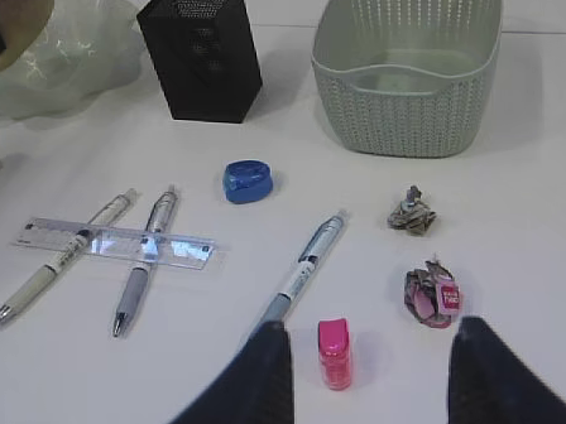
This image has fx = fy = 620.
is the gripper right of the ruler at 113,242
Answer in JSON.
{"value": true}
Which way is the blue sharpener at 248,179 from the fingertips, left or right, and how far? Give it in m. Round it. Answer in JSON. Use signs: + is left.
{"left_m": 0.09}
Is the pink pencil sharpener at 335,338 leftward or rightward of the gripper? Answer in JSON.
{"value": "left"}
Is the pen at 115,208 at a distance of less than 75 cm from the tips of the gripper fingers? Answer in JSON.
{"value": true}
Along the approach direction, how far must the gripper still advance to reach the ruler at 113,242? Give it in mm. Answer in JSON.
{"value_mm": 340}
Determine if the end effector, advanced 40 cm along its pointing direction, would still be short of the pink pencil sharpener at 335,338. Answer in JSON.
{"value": false}
